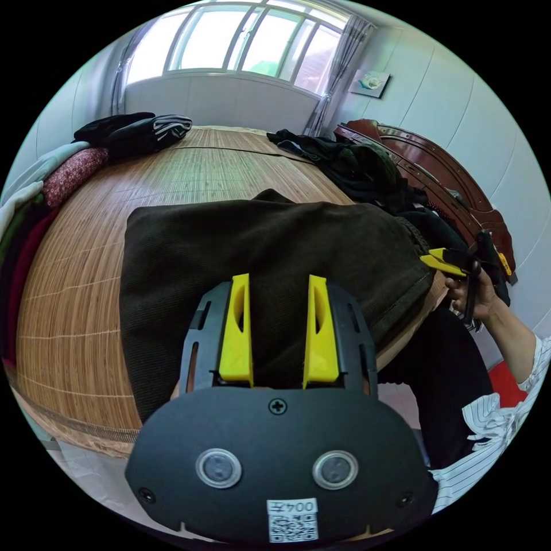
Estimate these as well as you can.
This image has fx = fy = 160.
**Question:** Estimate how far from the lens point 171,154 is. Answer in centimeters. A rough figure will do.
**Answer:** 47cm

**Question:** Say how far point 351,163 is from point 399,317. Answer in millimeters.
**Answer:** 894mm

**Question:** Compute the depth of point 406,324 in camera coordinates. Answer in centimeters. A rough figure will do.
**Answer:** 26cm

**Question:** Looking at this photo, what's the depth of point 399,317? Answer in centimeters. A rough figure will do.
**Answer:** 22cm

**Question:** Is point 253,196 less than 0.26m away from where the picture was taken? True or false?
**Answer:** False

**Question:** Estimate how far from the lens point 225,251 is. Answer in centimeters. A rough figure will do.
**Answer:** 20cm

